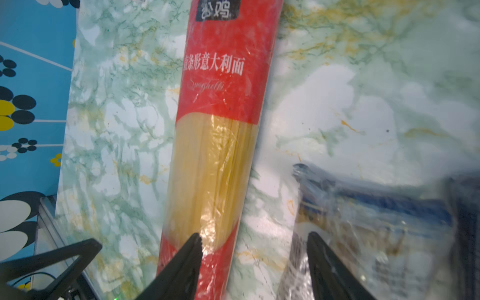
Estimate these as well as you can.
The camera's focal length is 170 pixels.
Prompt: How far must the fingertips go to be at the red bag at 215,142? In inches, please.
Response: 2.8 inches

